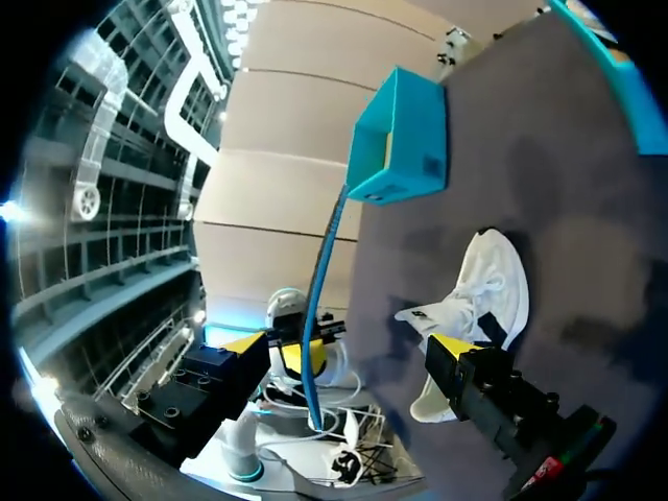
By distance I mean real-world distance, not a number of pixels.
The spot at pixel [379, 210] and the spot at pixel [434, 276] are 0.41 metres apart.
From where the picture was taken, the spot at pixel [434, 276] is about 0.44 metres away.
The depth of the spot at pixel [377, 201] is 0.71 metres.
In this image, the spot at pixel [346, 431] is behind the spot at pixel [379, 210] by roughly 0.88 metres.
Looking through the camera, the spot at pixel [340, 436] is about 1.72 metres away.
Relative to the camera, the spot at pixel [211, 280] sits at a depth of 1.71 metres.
